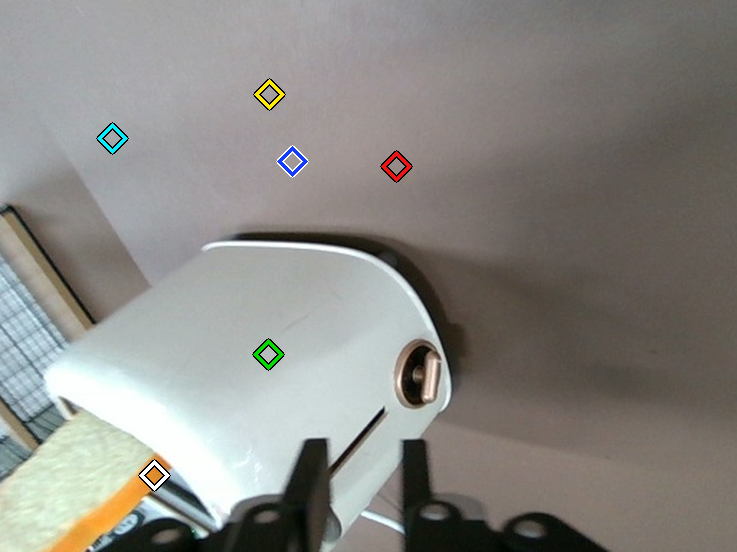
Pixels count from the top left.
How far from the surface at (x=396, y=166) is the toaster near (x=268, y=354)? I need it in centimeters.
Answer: 12.0 centimetres
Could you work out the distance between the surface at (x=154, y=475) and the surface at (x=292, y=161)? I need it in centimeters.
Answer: 19.4 centimetres
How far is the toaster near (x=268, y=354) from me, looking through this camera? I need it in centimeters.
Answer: 28.0 centimetres
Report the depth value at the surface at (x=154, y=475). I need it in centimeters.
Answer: 28.9 centimetres
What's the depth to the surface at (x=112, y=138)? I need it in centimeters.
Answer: 48.1 centimetres
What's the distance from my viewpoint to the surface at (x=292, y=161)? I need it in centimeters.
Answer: 35.1 centimetres
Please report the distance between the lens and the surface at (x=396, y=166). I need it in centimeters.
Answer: 30.0 centimetres
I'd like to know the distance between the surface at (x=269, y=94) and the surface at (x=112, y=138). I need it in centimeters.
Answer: 21.9 centimetres
